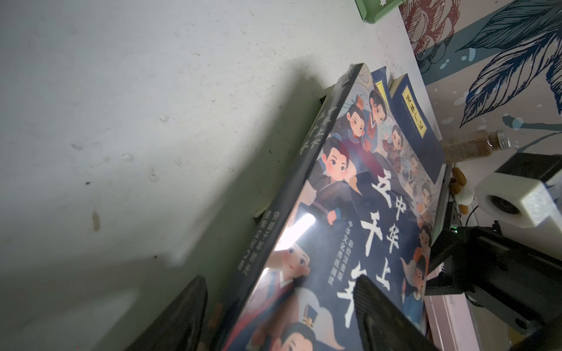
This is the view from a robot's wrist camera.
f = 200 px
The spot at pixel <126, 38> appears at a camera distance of 4.2 in.
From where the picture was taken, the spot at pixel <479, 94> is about 19.9 in away.
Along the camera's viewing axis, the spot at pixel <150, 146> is 4.1 in out.
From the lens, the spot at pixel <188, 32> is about 5.1 in away.
